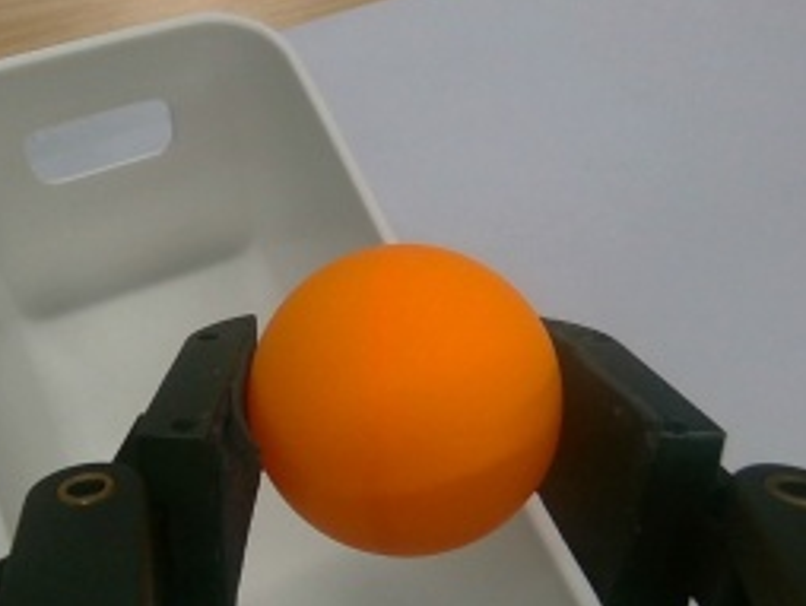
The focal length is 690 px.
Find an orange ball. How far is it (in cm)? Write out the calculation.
Position in the image: (404, 382)
Endpoints: (249, 399), (560, 399)
Span in pixels = 560 - 249 = 311 px
Actual span ~ 4.1 cm
Depth = focal length * actual span / span in pixels = 690 * 4.1 / 311 = 9.1 cm
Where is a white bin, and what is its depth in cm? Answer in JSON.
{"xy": [118, 182], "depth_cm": 20.3}
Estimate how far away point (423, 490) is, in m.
0.083
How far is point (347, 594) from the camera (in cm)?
21.5
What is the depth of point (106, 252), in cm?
22.4
